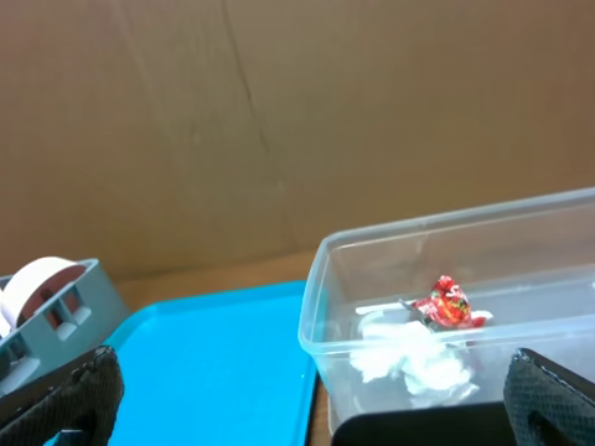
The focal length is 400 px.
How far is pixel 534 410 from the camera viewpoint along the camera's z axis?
81mm

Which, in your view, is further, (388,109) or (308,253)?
(308,253)

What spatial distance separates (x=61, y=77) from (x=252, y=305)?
0.450 metres

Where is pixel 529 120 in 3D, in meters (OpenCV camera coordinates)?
(0.314, -0.138, 0.528)

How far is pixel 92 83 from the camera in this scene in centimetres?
61.0

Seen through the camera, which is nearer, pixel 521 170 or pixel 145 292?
pixel 521 170

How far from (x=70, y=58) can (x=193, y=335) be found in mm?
444

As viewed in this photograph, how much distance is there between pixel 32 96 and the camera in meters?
0.636

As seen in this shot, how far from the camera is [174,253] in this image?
721mm

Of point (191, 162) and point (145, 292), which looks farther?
point (145, 292)

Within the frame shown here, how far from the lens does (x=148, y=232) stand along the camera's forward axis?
0.711 meters

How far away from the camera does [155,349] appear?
1.720ft

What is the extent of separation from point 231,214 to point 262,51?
0.847ft

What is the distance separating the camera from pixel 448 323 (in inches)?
14.27

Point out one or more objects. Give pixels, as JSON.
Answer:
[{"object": "tub", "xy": [327, 297]}]

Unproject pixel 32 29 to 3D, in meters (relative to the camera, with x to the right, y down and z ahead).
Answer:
(-0.384, -0.282, 0.590)

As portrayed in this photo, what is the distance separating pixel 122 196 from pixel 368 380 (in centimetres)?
54.9

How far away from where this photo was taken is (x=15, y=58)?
614mm
